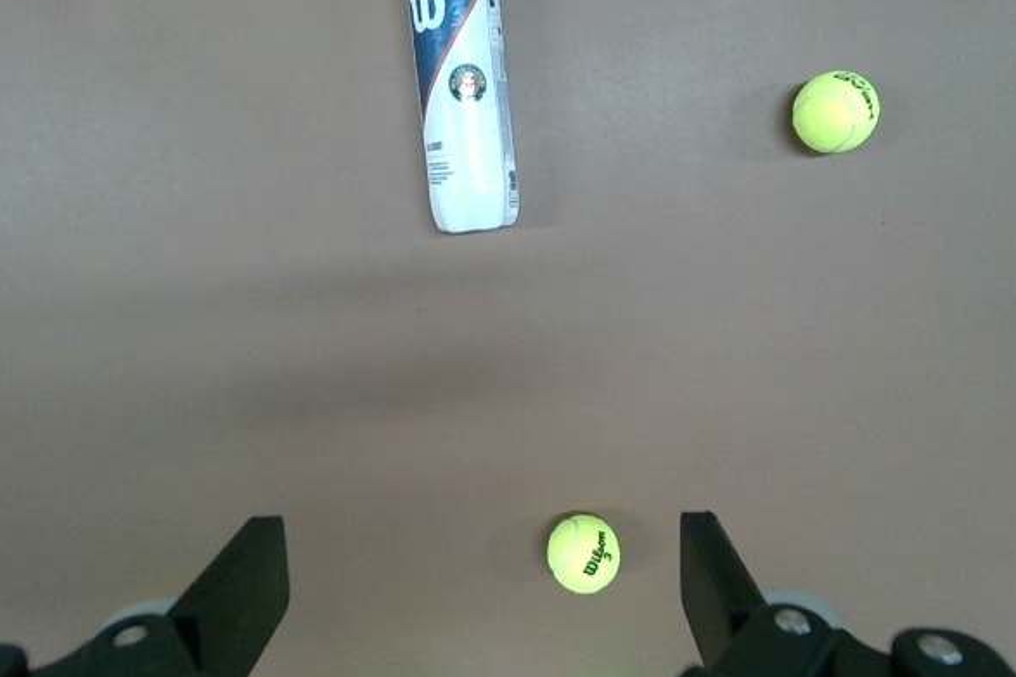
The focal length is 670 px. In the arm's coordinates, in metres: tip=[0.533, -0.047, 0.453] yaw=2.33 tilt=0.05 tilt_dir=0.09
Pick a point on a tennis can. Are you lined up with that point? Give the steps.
Tennis can: pixel (461, 92)
Where the gripper would land: (526, 269)
Error right in the picture ≈ -0.047 m
Error up in the picture ≈ 0.148 m
Picture right, in the arm's axes = (cos(yaw), sin(yaw)) = (cos(2.33), sin(2.33)) = (-0.688, 0.725)
Picture up, in the arm's axes = (-sin(yaw), cos(yaw)) = (-0.725, -0.688)
Move = error right × picture right + error up × picture up = -0.047 × (-0.688, 0.725) + 0.148 × (-0.725, -0.688) = (-0.075, -0.136) m
Target = tip + move = (0.533, -0.047) + (-0.075, -0.136) = (0.458, -0.183) m
Distance to move = √((-0.075)² + (-0.136)²) = 0.155 m
Lined up (within 0.02 m)? 0.155 ≥ 0.02, so no
